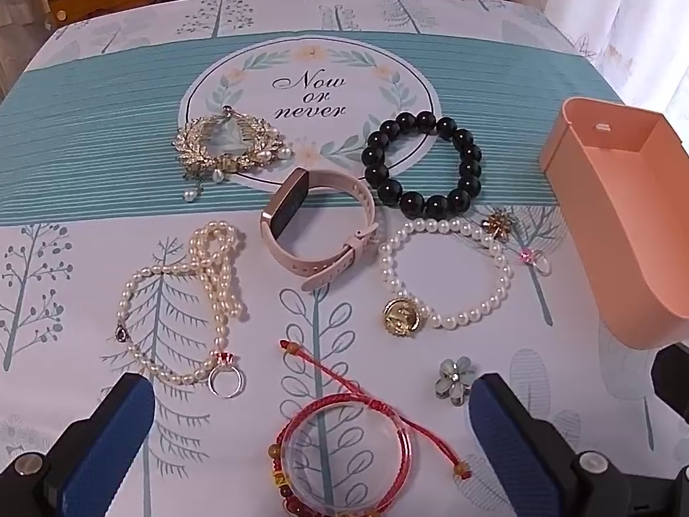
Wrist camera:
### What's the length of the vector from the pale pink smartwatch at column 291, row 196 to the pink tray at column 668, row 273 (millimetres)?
approx 273 millimetres

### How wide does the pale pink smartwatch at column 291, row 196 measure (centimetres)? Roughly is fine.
I'd say 6 centimetres.

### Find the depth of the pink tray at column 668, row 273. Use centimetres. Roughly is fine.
Depth: 22 centimetres.

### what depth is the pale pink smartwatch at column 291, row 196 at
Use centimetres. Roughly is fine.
That's 23 centimetres.

